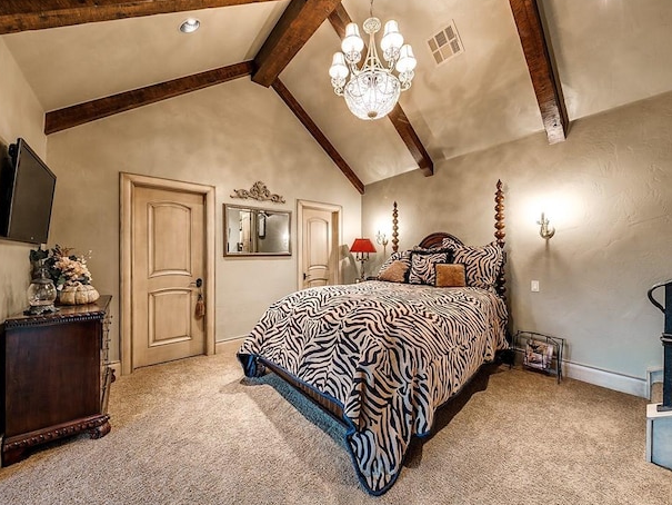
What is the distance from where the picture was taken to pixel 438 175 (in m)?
4.26

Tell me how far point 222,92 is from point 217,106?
0.66ft

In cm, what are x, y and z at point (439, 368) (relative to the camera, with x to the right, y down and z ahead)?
(66, 73, 190)

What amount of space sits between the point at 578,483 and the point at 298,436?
5.32ft

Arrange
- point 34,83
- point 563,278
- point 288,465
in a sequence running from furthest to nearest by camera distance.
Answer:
1. point 563,278
2. point 34,83
3. point 288,465

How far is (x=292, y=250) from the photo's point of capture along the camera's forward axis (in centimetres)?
455

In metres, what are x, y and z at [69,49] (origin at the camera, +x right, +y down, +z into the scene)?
(-1.91, -1.46, 2.19)

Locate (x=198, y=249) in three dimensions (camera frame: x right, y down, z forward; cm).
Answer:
(-169, -4, 375)

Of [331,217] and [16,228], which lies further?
[331,217]

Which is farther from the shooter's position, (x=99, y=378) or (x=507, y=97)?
(x=507, y=97)

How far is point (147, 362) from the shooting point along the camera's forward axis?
134 inches

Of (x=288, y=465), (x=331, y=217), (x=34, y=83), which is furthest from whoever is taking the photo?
(x=331, y=217)

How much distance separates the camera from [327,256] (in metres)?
5.13

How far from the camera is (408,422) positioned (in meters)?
1.70

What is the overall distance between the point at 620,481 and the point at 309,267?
154 inches

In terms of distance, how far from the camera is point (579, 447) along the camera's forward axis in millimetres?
1893

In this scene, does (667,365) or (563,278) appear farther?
(563,278)

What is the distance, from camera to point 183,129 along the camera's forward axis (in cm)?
357

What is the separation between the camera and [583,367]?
291cm

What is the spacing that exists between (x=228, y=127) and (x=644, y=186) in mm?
4412

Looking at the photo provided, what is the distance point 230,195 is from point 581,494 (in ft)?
13.3

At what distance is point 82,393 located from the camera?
204 cm

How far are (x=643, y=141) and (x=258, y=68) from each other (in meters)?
4.16
